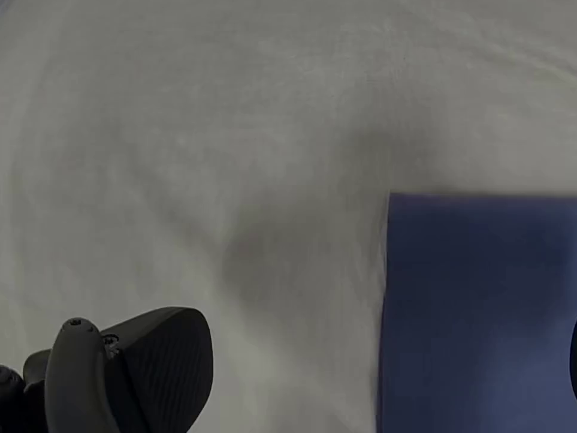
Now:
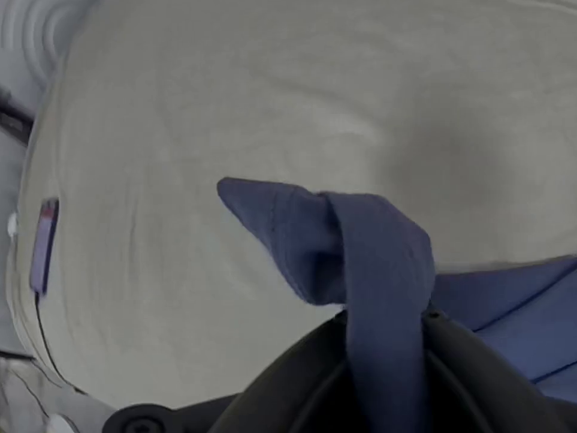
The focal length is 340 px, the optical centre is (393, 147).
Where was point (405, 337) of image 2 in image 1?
on the gripper
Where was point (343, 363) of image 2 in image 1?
on the gripper
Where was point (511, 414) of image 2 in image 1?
on the gripper
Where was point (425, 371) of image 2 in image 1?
on the gripper
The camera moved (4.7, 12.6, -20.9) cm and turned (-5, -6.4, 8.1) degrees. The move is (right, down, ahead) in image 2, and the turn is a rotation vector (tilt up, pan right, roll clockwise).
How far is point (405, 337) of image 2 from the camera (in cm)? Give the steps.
Same point in image 1: it moves with the camera, so can't triangulate
Estimated depth ≈ 8.0 cm
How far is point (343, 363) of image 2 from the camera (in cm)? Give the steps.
Same point in image 1: it moves with the camera, so can't triangulate
Estimated depth ≈ 7.1 cm
